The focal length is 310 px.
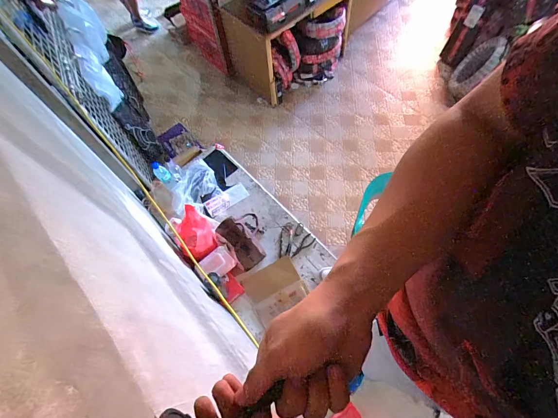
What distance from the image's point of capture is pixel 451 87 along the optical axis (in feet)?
8.006

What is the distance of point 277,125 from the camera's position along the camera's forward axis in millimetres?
2388

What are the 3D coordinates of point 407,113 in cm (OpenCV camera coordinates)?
(104.5, -77.6, 249.6)

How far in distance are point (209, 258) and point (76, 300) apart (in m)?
0.960

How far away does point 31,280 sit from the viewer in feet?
0.757

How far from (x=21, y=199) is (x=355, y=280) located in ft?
1.153

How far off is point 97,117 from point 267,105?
131.7 cm

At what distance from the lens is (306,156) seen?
228.1cm

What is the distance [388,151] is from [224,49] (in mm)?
1362

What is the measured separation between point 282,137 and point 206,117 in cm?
61.5

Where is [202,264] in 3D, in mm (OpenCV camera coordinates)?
(-302, 219, 1214)

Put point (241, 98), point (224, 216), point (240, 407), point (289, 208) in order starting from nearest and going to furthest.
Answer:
point (240, 407), point (224, 216), point (289, 208), point (241, 98)

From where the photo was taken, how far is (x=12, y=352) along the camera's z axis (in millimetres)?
169

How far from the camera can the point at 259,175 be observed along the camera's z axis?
2242 millimetres

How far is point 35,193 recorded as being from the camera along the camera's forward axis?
378 mm

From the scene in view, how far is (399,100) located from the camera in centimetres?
253.0

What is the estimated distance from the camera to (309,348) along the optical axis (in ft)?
0.801

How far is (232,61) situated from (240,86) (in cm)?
21.4

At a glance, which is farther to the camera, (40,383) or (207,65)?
(207,65)

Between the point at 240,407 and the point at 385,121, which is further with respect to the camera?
the point at 385,121

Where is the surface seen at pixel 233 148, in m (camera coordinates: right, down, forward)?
(-0.348, -0.455, 2.318)

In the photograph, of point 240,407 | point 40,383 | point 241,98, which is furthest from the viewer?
point 241,98
